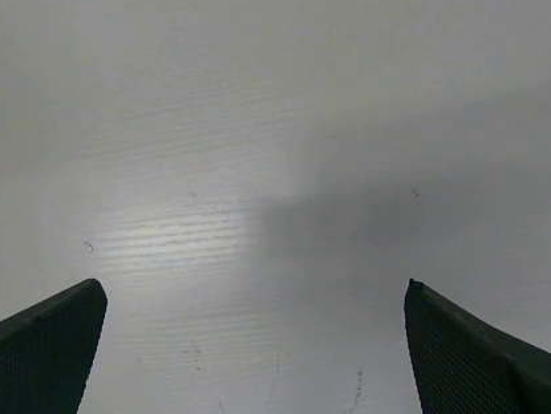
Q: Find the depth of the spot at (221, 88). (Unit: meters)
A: approximately 0.334 meters
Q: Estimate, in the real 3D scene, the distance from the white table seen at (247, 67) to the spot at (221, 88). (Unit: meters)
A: approximately 0.021 meters
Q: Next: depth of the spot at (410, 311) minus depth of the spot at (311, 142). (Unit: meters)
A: approximately -0.190 meters
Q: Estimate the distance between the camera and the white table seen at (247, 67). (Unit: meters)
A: approximately 0.333 meters
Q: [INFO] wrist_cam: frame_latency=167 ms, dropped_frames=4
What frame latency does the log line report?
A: The log line reports a frame latency of 167 ms.
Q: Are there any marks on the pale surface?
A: Yes, a few dark scuffs.
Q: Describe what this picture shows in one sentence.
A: A pale, scuffed surface with a soft patch of reflected light is seen from above, with two dark textured gripper fingers at the lower corners.
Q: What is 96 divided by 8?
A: 96 divided by 8 is 12.
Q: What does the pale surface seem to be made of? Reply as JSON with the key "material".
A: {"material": "painted or laminated wood"}
